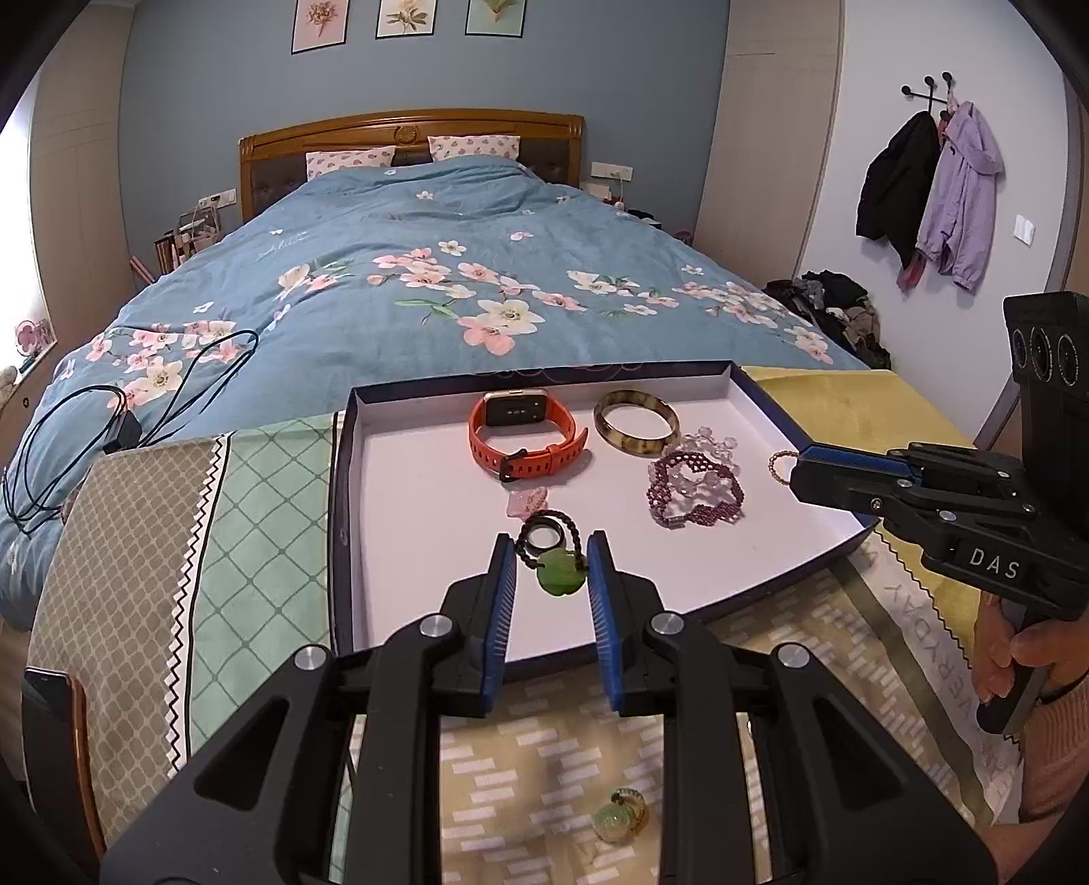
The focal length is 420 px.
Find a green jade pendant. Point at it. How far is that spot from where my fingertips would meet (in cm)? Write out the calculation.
Where the fingertips would meet: at (548, 548), depth ≈ 13.1 cm
Green jade pendant: at (557, 572), depth ≈ 13.0 cm
Ahead = object depth - fingertip depth = 13.0 - 13.1 = -0.1 cm
Right of the fingertips ≈ 0.3 cm
Down from the fingertips ≈ 0.8 cm
Distance = √(ahead² + right² + down²) = √((-0.1)² + 0.3² + 0.8²) = 0.9 cm
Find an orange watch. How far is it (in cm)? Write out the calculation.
Location: (504, 407)
Edge pixels: (469, 442), (576, 424)
Span in pixels = √((576 - 469)² + (442 - 424)²) = 109 px
Physical span ≈ 6.8 cm
Depth = focal length × physical span / span in pixels = 420 × 6.8 / 109 = 26.2 cm
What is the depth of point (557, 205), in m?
1.476
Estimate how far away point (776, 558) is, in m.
0.215
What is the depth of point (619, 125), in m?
1.865
